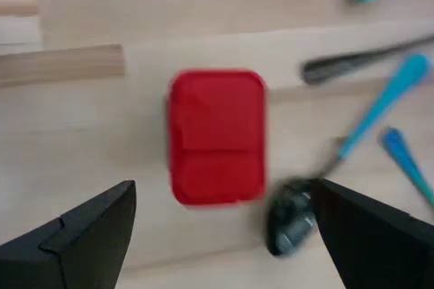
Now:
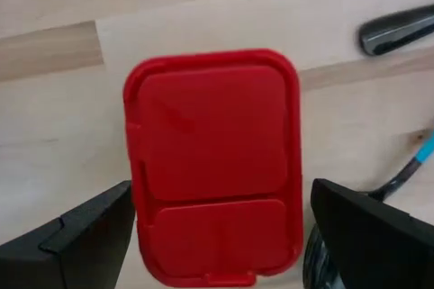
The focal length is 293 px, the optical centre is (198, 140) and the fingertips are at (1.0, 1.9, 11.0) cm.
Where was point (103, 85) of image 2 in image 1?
[124, 91]
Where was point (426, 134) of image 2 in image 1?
[344, 140]
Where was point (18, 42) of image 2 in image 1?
[62, 55]
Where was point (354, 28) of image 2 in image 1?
[300, 65]
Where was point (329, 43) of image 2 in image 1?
[283, 72]
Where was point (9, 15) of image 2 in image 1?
[58, 35]
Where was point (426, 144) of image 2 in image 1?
[347, 146]
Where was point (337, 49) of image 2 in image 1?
[288, 78]
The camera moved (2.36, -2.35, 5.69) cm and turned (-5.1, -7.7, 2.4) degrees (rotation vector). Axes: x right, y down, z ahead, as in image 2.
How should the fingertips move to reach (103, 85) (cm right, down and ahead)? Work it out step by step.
Match in image 1: (124, 91)
Lens distortion: small
Corrected for the turn = (124, 91) rotated by (5.1, 7.7, -2.4) degrees = (161, 68)
Disparity in x = 161 − 103 = 58 px
Pixels from centre = 161 − 198 = -37 px
Depth = (focal length × move right − pixels from centre × move ahead) ÷ disparity = (293 × 2.36 − (-37) × 5.69) ÷ 58 = (691.48 − (-210.53)) ÷ 58 = 902.01 ÷ 58 = 15.6 cm
Right of the camera = (x − centre x) × depth ÷ focal length = (103 − 198) × 15.6 ÷ 293 = -5.1 cm
Down from the camera = (y − centre y) × depth ÷ focal length = (85 − 140) × 15.6 ÷ 293 = -2.9 cm
Offset = (right, down, depth) − fingertips = (-5.1, -2.9, 15.6) − (1.0, 1.9, 11.0) = (-6.1, -4.8, 4.6) cm
Between the fingers? no
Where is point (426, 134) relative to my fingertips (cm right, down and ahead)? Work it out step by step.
Match in image 1: (344, 140)
Lens distortion: small
Corrected for the turn = (344, 140) rotated by (5.1, 7.7, -2.4) degrees = (397, 105)
Disparity in x = 397 − 426 = -29 px
Pixels from centre = 397 − 198 = 199 px
Depth = (focal length × move right − pixels from centre × move ahead) ÷ disparity = (293 × 2.36 − 199 × 5.69) ÷ (-29) = (691.48 − 1132.31) ÷ (-29) = -440.83 ÷ (-29) = 15.2 cm
Right of the camera ≈ 12.1 cm
Down from the camera ≈ -0.3 cm
Offset = (right, down, depth) − fingertips = (12.1, -0.3, 15.2) − (1.0, 1.9, 11.0) = (11.1, -2.2, 4.2) cm
Between the fingers? no
